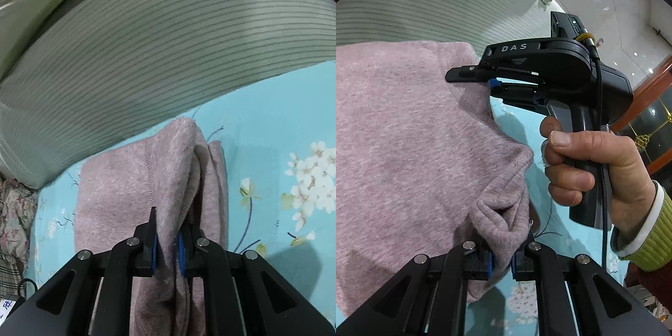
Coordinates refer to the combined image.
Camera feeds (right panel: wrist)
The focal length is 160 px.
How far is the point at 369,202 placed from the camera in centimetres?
8.5

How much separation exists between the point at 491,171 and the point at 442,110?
79 millimetres

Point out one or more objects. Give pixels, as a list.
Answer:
- pink garment (383,144)

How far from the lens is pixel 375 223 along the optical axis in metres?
0.081

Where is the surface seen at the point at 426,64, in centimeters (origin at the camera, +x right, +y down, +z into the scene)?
(-9.4, -12.9, 14.9)

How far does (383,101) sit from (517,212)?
151 mm

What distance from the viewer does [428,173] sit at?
0.122 meters

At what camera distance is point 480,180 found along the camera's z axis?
0.493 ft

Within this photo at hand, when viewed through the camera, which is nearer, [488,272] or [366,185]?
[488,272]

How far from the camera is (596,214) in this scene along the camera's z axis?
111 mm

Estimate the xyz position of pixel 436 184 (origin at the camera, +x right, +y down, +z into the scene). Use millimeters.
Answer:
(-55, 13, 123)

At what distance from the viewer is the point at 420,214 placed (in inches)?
4.13

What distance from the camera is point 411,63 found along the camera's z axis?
136 millimetres

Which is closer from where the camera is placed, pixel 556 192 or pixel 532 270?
pixel 532 270

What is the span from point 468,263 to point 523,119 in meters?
0.266

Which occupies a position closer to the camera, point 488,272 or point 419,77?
point 488,272

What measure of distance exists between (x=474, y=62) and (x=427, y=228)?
0.221 metres

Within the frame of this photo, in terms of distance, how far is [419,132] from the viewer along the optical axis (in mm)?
126
